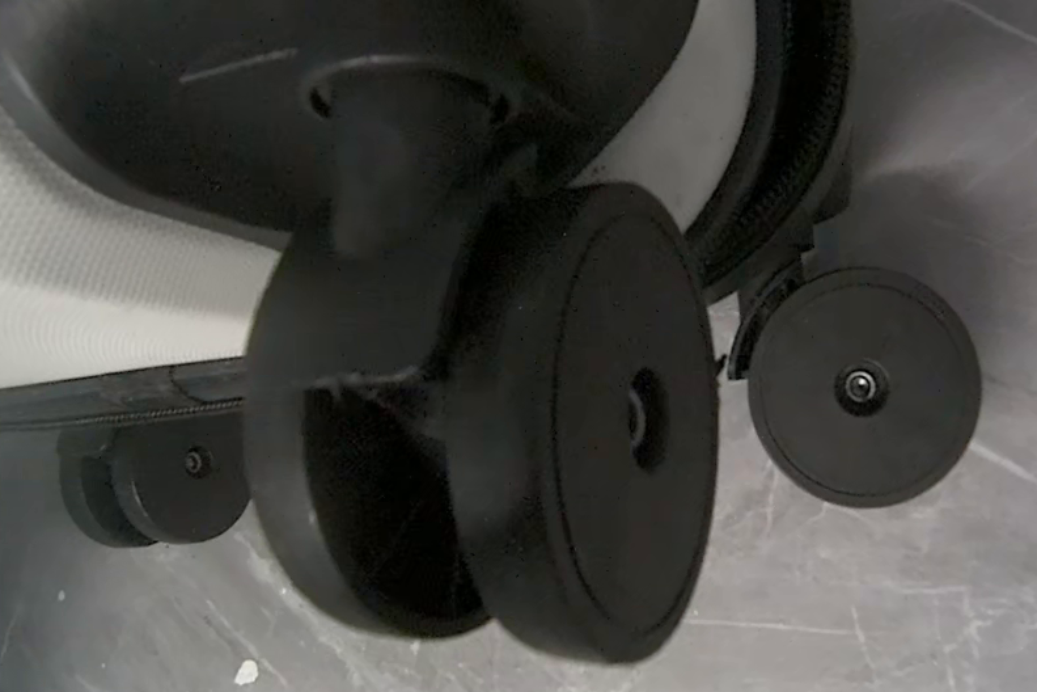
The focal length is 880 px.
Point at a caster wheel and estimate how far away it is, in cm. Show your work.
Position in the image: (864, 372)
Edges: (749, 387), (981, 387)
Size in the image = 981 - 749 = 232 px
True size ≈ 5.7 cm
Depth = focal length * true size / size in the image = 880 * 5.7 / 232 = 21.6 cm
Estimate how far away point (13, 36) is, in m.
0.097
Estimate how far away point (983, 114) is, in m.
0.253
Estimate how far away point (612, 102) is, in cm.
11.1
